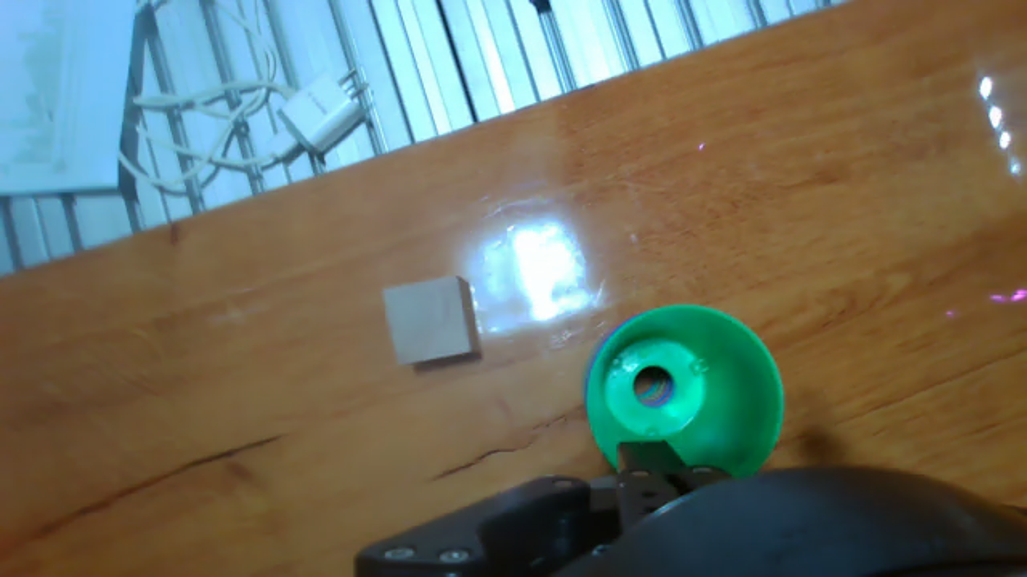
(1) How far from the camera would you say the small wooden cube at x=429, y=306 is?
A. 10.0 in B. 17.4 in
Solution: B
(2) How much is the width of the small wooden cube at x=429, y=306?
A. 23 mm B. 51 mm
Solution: B
